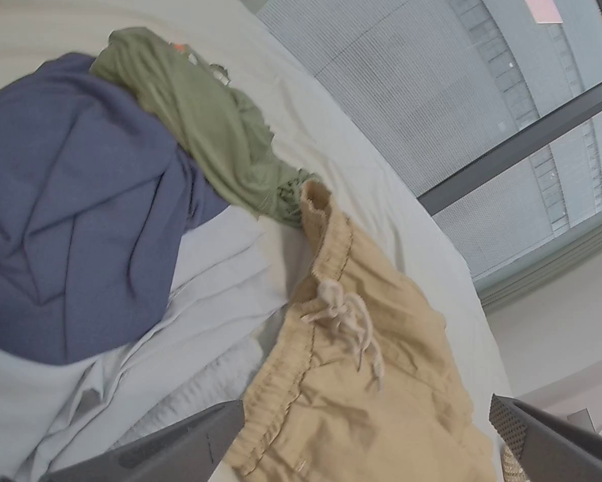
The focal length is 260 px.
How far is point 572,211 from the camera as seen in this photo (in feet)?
4.125

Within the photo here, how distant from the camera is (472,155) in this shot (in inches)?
52.74

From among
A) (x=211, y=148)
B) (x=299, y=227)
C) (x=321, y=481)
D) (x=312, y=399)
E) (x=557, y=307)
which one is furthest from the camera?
(x=557, y=307)

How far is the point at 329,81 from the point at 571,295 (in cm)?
220.4

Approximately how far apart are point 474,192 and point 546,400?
5.883 feet

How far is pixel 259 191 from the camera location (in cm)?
28.6

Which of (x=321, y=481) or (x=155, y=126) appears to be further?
(x=155, y=126)

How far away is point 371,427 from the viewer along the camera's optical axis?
0.464 feet

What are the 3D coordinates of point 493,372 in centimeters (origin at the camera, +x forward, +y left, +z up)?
(64.9, -62.3, -43.3)

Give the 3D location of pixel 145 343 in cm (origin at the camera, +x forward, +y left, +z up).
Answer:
(13.4, 8.9, -5.3)

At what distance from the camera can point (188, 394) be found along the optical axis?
0.133m

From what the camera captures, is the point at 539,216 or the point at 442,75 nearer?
the point at 442,75

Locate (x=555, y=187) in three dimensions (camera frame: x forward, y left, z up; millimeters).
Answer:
(1217, -1637, 411)

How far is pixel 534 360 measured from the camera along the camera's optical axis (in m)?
1.261

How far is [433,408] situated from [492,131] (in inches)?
63.18

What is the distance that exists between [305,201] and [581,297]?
2230 millimetres

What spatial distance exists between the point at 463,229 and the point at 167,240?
1797 millimetres

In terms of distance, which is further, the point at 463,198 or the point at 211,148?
the point at 463,198

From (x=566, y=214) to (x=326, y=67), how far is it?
6.164 ft

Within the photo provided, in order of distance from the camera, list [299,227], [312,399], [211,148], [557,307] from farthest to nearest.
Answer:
1. [557,307]
2. [299,227]
3. [211,148]
4. [312,399]

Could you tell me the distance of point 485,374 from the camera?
0.565 m

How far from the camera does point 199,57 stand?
289 mm

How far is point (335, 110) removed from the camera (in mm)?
868
